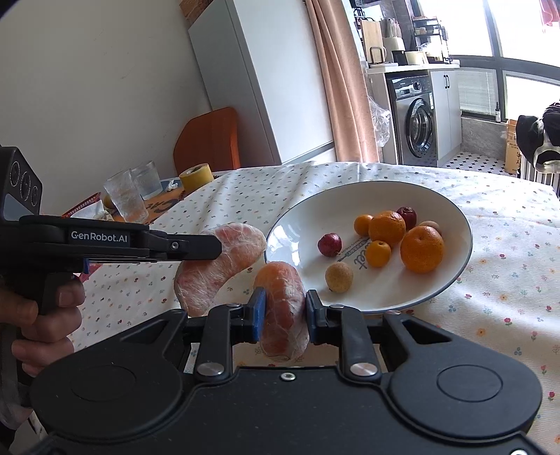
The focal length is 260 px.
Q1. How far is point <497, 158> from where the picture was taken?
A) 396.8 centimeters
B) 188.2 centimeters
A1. B) 188.2 centimeters

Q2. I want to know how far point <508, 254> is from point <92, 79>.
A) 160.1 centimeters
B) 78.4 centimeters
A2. A) 160.1 centimeters

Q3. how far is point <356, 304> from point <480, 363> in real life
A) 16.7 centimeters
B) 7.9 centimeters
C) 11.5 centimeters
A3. A) 16.7 centimeters

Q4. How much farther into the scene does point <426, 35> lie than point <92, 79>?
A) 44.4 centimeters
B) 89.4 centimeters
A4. B) 89.4 centimeters

